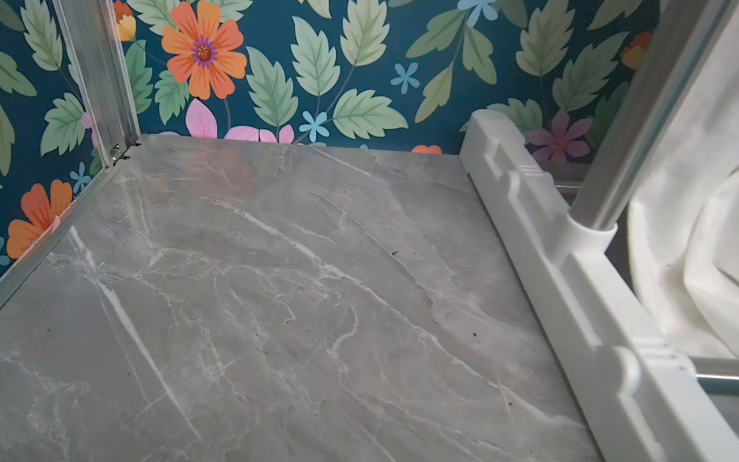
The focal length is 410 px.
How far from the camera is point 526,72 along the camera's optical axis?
17.32 inches

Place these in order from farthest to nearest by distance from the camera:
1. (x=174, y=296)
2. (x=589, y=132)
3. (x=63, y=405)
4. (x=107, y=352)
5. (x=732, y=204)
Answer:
(x=589, y=132), (x=732, y=204), (x=174, y=296), (x=107, y=352), (x=63, y=405)

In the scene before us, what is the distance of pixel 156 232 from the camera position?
0.30 m

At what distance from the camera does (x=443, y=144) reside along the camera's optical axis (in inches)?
18.56

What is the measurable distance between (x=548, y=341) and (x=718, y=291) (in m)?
0.11

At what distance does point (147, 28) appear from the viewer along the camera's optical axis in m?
0.41

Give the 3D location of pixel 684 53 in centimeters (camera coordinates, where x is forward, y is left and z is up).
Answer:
(20.4, -13.1, 6.9)

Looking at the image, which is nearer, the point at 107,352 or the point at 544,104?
the point at 107,352

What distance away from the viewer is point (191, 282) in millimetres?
262

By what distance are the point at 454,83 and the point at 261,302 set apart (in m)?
0.30

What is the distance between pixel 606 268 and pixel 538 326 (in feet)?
0.16

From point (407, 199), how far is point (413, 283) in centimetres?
10.7

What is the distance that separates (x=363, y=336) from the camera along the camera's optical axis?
0.25 m

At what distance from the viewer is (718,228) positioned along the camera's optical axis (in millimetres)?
286

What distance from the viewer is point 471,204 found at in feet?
1.24

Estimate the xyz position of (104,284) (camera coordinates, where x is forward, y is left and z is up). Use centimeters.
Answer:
(25.0, 17.7, -3.3)

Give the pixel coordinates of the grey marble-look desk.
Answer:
(276, 303)
